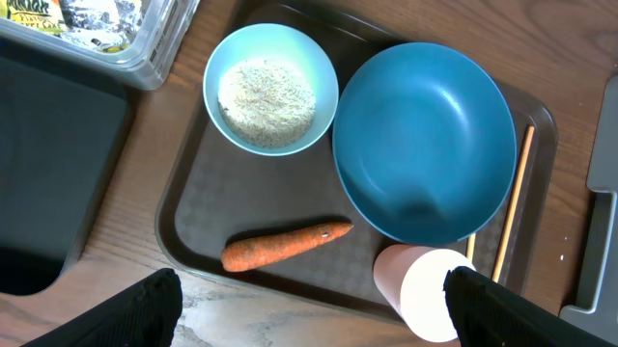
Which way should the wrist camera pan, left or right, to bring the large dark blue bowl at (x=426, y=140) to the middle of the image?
right
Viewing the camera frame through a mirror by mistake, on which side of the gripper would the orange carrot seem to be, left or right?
right
